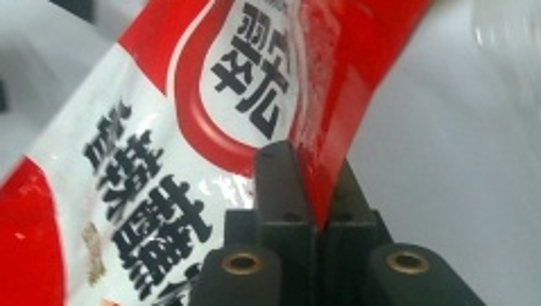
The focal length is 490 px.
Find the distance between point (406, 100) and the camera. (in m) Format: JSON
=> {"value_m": 0.193}
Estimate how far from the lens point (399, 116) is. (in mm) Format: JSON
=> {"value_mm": 189}
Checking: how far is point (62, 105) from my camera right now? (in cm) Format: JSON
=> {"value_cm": 25.3}
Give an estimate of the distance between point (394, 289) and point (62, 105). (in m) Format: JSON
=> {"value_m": 0.231}
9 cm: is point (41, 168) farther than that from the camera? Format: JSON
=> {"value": true}
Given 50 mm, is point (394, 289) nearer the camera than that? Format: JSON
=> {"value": false}
